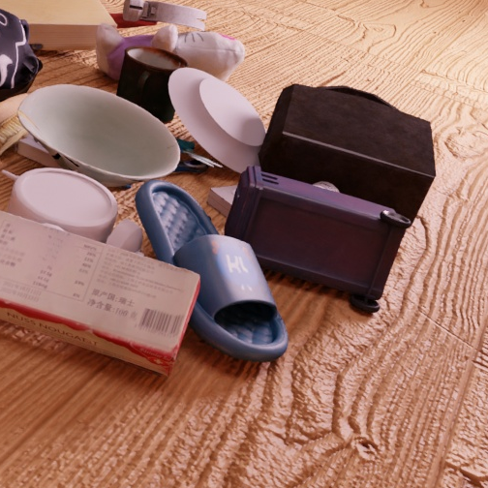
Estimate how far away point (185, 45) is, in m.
1.218
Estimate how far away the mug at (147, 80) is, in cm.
114.7
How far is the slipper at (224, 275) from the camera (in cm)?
77.5
